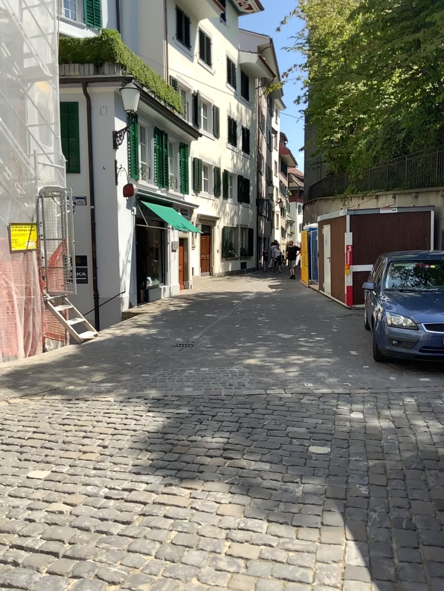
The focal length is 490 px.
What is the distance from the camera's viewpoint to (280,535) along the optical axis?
266 centimetres

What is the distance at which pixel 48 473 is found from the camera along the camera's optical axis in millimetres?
3498

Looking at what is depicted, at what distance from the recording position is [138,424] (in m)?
4.46

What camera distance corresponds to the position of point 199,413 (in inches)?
186

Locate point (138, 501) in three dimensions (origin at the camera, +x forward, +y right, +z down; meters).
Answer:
(3.05, -0.52, 1.29)

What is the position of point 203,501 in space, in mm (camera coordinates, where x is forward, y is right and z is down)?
(3035, -120, 1281)

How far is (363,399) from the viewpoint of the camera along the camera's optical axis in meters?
5.00

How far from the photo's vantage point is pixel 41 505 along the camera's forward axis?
120 inches

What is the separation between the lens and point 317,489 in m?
3.17

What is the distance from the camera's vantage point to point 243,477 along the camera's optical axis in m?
3.35

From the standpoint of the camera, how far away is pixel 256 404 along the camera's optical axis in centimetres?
495

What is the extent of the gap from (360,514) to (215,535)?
0.86 metres

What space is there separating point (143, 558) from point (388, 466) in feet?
6.17

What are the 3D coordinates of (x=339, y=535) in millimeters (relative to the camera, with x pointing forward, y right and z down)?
(2654, 631, 1307)
